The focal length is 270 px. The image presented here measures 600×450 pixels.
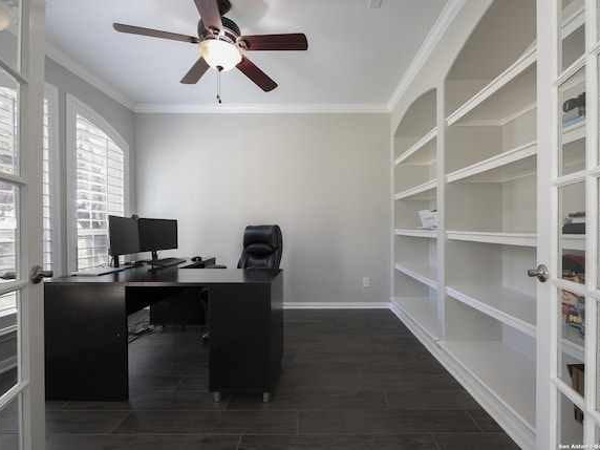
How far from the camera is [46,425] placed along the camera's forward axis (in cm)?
162

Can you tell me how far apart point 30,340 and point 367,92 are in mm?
3533

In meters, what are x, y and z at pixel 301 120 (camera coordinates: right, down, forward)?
(0.03, -1.43, 3.63)

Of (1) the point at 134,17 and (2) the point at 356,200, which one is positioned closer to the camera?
(1) the point at 134,17

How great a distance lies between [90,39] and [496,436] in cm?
419

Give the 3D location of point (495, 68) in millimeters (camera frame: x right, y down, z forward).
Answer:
(1499, -1194, 1950)

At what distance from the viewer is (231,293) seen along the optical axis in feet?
5.67

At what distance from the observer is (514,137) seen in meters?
1.92

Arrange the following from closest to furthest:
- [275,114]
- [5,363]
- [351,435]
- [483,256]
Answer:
1. [5,363]
2. [351,435]
3. [483,256]
4. [275,114]

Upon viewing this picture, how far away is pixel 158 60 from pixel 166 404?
301 cm

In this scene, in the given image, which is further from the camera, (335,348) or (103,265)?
(103,265)

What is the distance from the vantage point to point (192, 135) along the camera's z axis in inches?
147

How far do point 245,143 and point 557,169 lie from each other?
333 centimetres

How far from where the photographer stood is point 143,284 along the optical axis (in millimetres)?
1784

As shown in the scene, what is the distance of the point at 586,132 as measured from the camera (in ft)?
2.78

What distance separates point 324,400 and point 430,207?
2543 mm

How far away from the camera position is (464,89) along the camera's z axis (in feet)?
6.86

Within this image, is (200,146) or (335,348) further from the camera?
(200,146)

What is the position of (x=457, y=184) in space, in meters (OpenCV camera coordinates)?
(1.29, -0.33, 2.09)

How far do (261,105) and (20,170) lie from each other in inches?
118

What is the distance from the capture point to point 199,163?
3.73 meters

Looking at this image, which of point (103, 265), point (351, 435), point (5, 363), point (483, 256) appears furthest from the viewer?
point (103, 265)

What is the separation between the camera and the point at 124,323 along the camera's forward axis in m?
1.80
